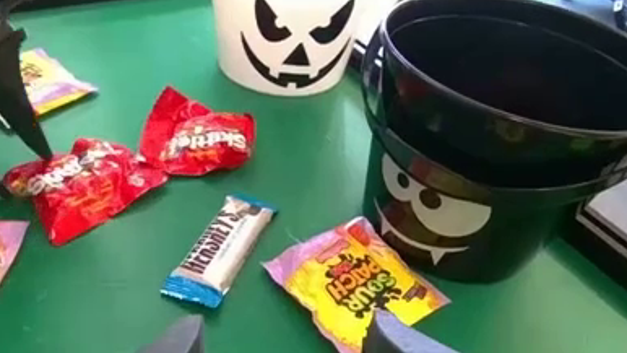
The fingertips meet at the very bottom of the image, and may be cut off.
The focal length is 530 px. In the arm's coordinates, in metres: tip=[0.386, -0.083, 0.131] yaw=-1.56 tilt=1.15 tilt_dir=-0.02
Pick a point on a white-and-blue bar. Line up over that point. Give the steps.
White-and-blue bar: pixel (216, 252)
Where the gripper would land: below the picture
Gap right in the picture ≈ -0.016 m
Gap up in the picture ≈ 0.148 m
Picture right, in the arm's axes = (cos(yaw), sin(yaw)) = (cos(-1.56), sin(-1.56)) = (0.011, -1.000)
Picture up, in the arm's axes = (-sin(yaw), cos(yaw)) = (1.000, 0.011)
Move = gap right × picture right + gap up × picture up = -0.016 × (0.011, -1.000) + 0.148 × (1.000, 0.011) = (0.148, 0.018) m
New position = tip + move = (0.386, -0.083) + (0.148, 0.018) = (0.534, -0.065) m
Length of the move = √(0.148² + 0.018²) = 0.149 m
Lined up already (within 0.02 m)? 0.149 ≥ 0.02, so no
